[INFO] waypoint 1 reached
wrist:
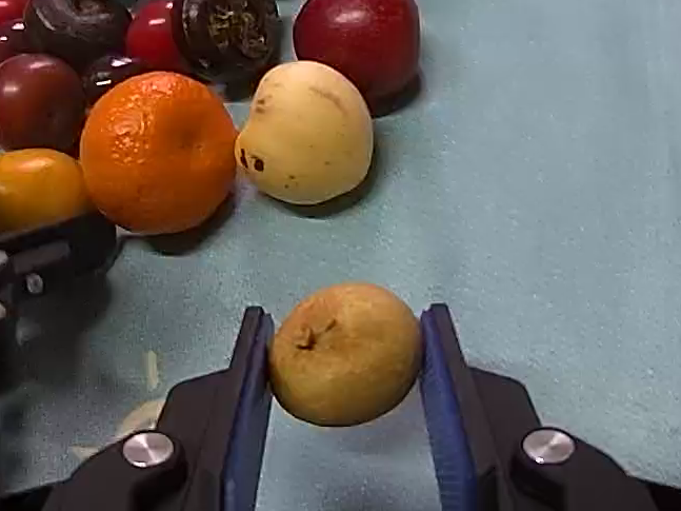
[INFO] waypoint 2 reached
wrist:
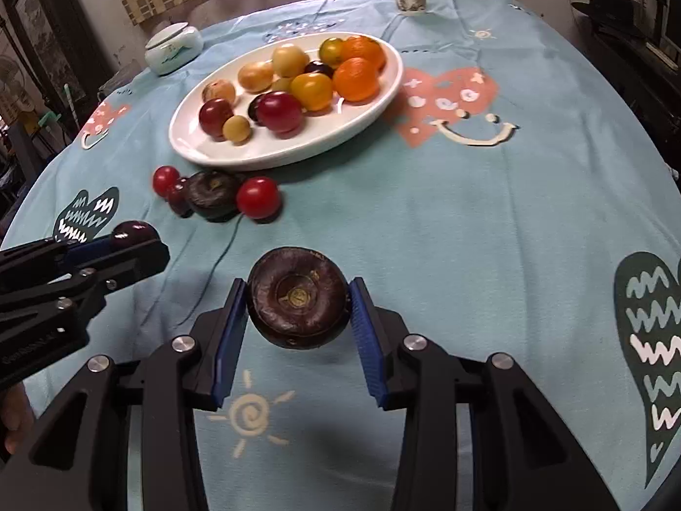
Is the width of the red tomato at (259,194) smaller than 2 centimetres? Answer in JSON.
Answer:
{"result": false}
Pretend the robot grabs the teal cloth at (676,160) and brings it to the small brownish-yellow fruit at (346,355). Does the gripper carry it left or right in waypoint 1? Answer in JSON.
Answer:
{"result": "left"}
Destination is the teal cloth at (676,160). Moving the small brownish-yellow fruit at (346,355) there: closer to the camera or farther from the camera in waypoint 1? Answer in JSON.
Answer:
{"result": "farther"}
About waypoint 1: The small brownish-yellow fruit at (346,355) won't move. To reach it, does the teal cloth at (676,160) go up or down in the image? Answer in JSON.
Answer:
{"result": "down"}
